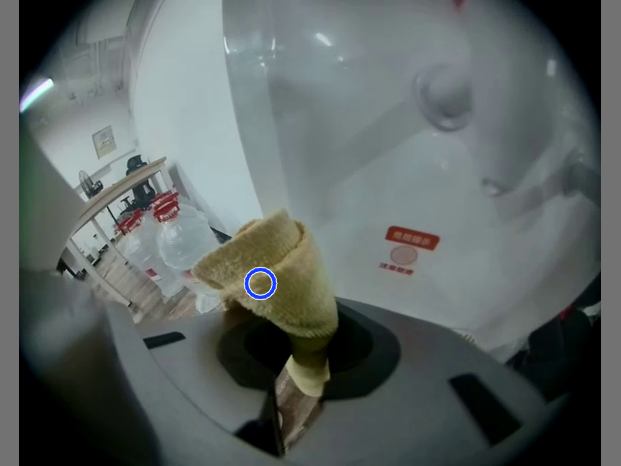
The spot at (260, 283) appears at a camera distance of 4.6 centimeters.
